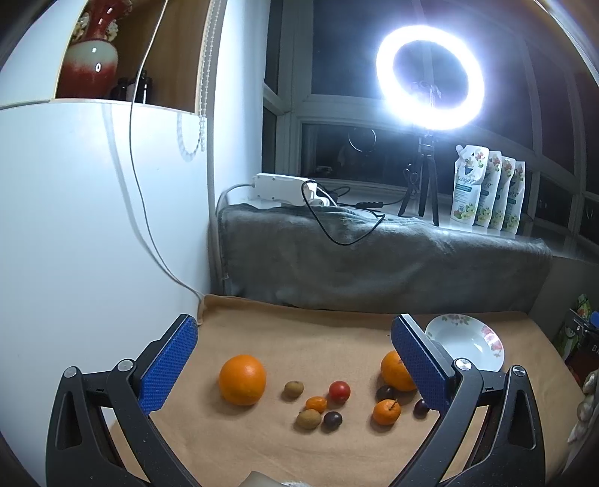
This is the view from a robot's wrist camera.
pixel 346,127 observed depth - 101 centimeters
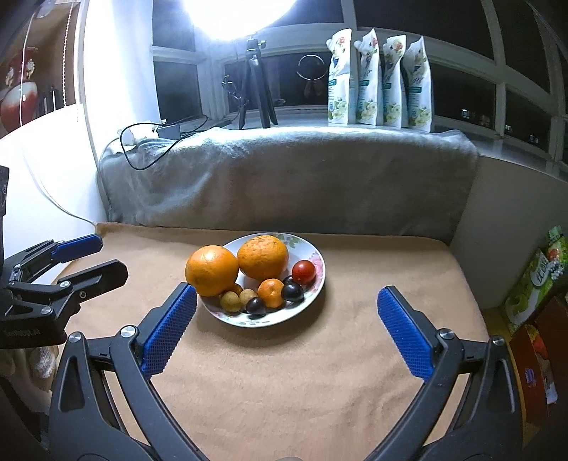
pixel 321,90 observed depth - 130 centimeters
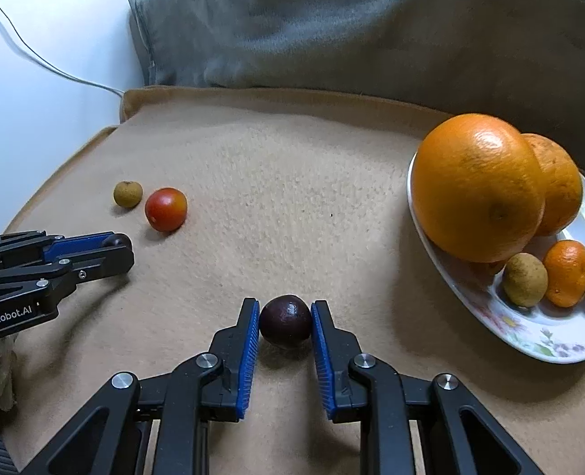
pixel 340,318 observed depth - 13 centimeters
